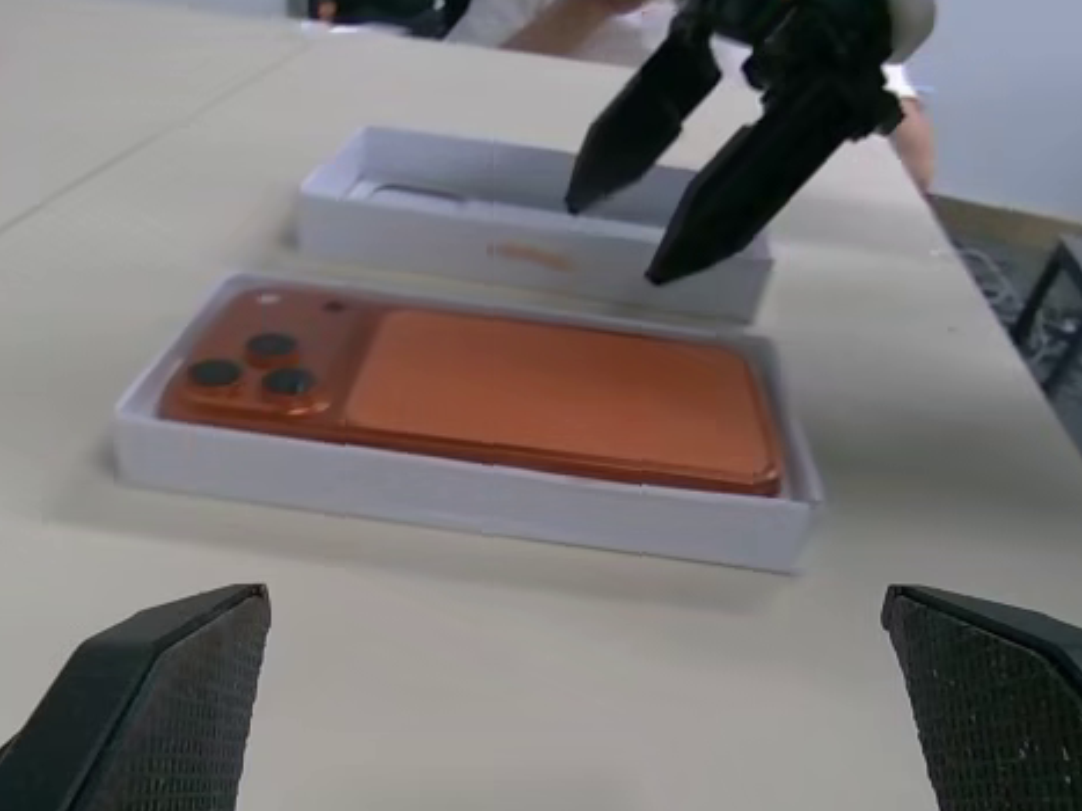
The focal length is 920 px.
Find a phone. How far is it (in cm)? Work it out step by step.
Position in the image: (295, 362)
Opposite edges: (194, 347), (775, 425)
Apparent span = sqrt((775 - 194)^2 + (425 - 347)^2) = 586 px
True span ≈ 15.6 cm
Distance from the camera = focal length * true span / apparent span = 920 * 15.6 / 586 = 24.5 cm
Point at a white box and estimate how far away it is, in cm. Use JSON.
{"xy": [496, 184], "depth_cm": 41.2}
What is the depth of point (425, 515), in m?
0.229
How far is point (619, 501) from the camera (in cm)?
21.9
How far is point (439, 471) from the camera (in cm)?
21.9
